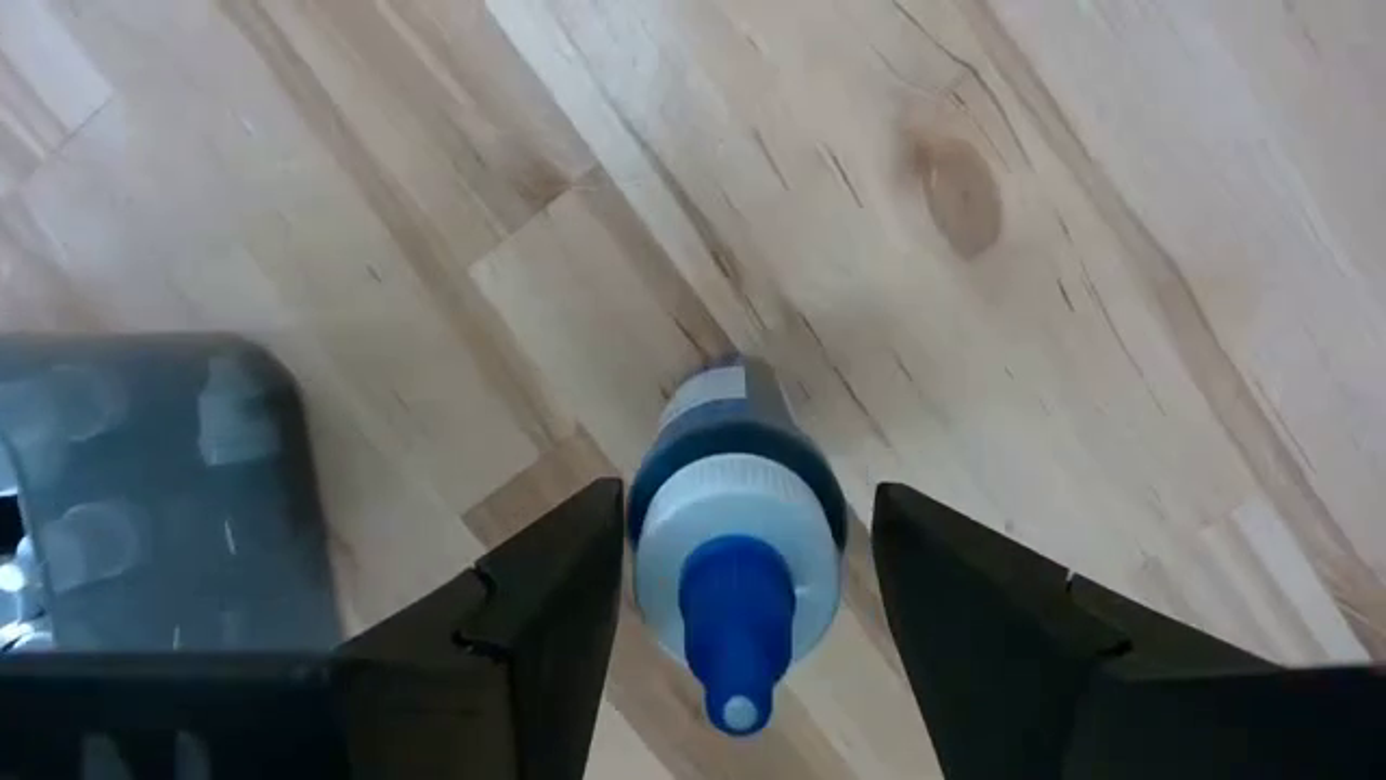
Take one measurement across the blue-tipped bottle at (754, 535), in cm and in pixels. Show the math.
Real size ≈ 3.2 cm
Endpoints: (640, 604), (839, 485)
Apparent size = sqrt((839 - 640)^2 + (604 - 485)^2) = 232 px
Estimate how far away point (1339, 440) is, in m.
0.175
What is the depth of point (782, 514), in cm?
8.6
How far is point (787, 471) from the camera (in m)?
0.094
